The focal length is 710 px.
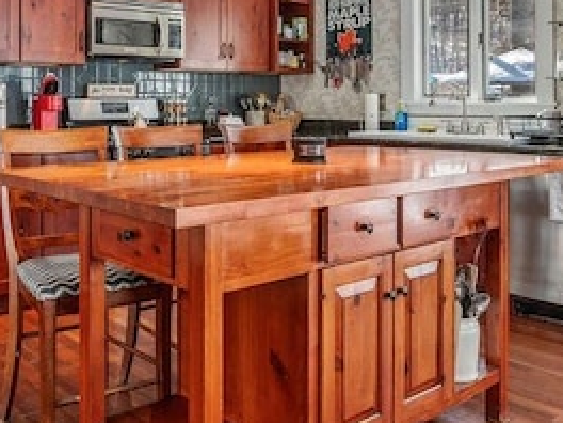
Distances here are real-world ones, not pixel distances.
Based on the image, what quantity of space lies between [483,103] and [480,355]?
2.47 meters

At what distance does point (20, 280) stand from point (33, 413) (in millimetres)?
556

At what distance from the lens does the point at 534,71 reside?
4.58 m

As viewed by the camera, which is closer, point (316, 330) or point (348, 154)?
point (316, 330)

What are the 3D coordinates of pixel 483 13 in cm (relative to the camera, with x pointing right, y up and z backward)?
(127, 128, -477)

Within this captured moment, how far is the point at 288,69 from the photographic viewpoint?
18.1 ft

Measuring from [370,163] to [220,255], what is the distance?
100 cm

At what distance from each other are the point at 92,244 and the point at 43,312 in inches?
15.4

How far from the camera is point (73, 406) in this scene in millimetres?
2609

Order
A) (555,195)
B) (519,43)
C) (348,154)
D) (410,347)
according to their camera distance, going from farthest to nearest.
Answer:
(519,43) > (555,195) > (348,154) > (410,347)

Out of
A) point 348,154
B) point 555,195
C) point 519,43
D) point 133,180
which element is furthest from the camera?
point 519,43

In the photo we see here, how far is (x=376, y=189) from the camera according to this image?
1.85 meters

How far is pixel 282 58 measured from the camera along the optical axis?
553 cm

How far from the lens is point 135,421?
2.08m

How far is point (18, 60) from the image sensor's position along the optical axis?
3923mm

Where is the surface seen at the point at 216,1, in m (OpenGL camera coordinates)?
(-0.46, 1.50, -4.95)

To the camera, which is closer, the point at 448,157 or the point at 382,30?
the point at 448,157

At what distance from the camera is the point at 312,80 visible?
566cm

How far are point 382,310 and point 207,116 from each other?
11.5ft

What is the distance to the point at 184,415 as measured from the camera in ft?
7.06

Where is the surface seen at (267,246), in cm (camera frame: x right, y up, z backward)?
(-4, -8, -171)

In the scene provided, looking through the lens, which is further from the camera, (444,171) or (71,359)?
(71,359)

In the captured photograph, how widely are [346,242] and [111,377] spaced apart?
145cm
